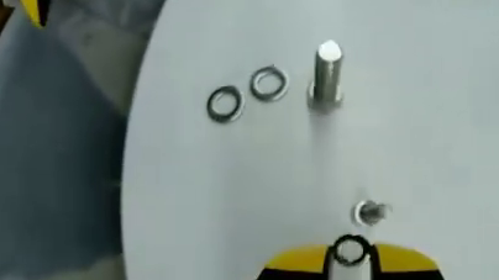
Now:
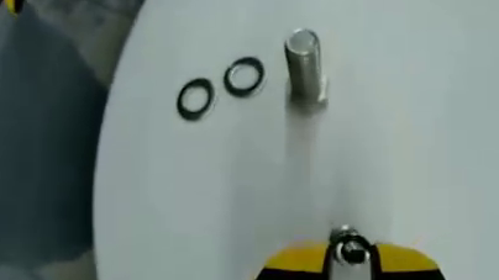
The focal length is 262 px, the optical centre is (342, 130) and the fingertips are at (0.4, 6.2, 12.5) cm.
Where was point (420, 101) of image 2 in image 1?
[416, 102]
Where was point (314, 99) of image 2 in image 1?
[332, 104]
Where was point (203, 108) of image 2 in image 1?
[232, 113]
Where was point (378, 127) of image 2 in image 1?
[384, 126]
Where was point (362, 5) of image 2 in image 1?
[361, 19]
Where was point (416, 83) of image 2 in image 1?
[412, 87]
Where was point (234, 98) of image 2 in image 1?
[259, 102]
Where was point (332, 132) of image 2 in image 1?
[346, 136]
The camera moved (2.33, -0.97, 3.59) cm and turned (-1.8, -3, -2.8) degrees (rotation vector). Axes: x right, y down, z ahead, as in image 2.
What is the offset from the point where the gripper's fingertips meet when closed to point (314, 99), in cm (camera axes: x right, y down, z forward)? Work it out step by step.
Same point in image 1: (332, 104)
Lens distortion: small
With the camera's turn undone = (332, 104) rotated by (1.8, 3, 2.8) degrees = (347, 96)
Disparity in x = 347 − 314 = 33 px
Pixels from centre = 347 − 342 = 5 px
Depth = (focal length × move right − pixels from centre × move ahead) / disparity = (262 × 2.33 − 5 × 3.59) / 33 = (610.46 − 17.95) / 33 = 592.51 / 33 = 18.0 cm
Right of the camera = (x − centre x) × depth / focal length = (314 − 342) × 18.0 / 262 = -1.9 cm
Down from the camera = (y − centre y) × depth / focal length = (99 − 130) × 18.0 / 262 = -2.1 cm
From the fingertips = (right, down, depth) − fingertips = (-1.9, -2.1, 18.0) − (0.4, 6.2, 12.5) = (-2.3, -8.3, 5.5) cm
Between the fingers? no
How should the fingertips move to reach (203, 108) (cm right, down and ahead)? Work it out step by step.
Same point in image 1: (232, 113)
Lens distortion: too large to triangulate
Depth ≈ 17.9 cm
Right of the camera ≈ -10.6 cm
Down from the camera ≈ -1.6 cm
From the fingertips = (right, down, depth) − fingertips = (-10.6, -1.6, 17.9) − (0.4, 6.2, 12.5) = (-11.0, -7.8, 5.4) cm
Between the fingers? no
